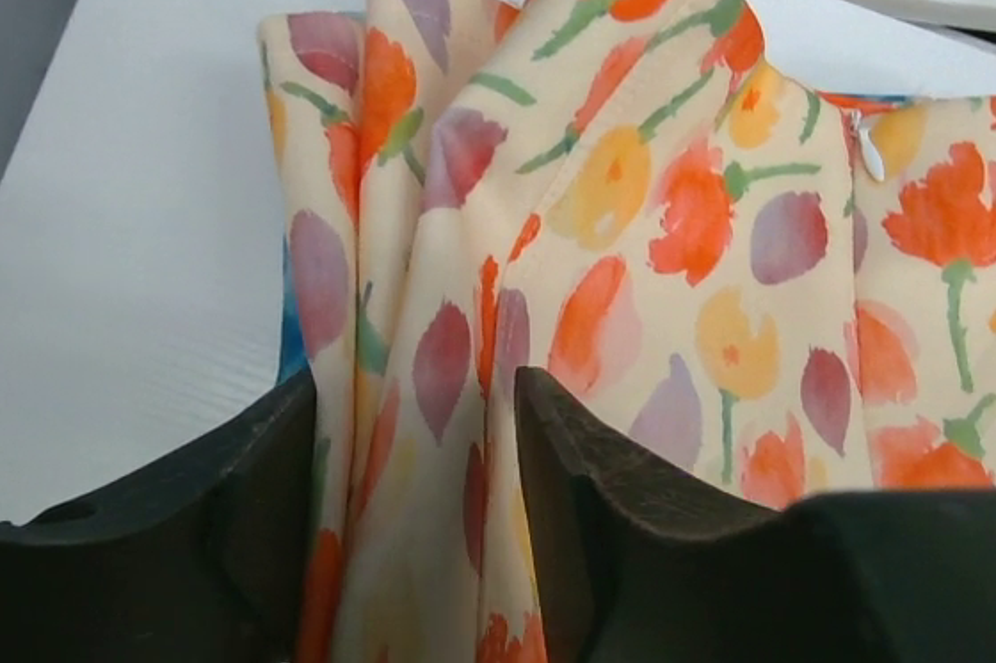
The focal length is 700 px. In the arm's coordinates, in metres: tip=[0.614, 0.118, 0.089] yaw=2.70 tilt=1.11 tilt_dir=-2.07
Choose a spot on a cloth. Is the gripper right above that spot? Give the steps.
Cloth: pixel (580, 185)
Going straight down, the gripper lands at: (422, 378)
Error right in the picture: about 0.038 m
Error up in the picture: about 0.046 m
Picture right, in the arm's axes = (cos(yaw), sin(yaw)) = (cos(2.70), sin(2.70)) = (-0.904, 0.427)
Picture up, in the arm's axes = (-sin(yaw), cos(yaw)) = (-0.427, -0.904)
Move = error right * picture right + error up * picture up = 0.038 * (-0.904, 0.427) + 0.046 * (-0.427, -0.904) = (-0.054, -0.025) m
Target = tip + move = (0.614, 0.118) + (-0.054, -0.025) = (0.560, 0.093) m
Length of the move = sqrt((-0.054)^2 + (-0.025)^2) = 0.060 m
Lined up (within 0.02 m)? 0.060 >= 0.02, so no
